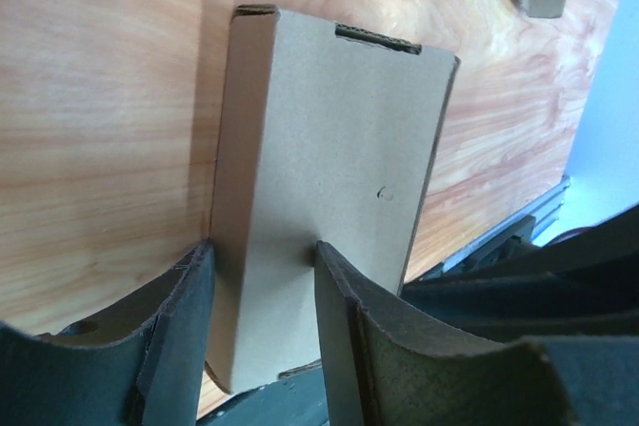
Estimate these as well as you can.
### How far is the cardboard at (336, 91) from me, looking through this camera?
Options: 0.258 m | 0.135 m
0.135 m

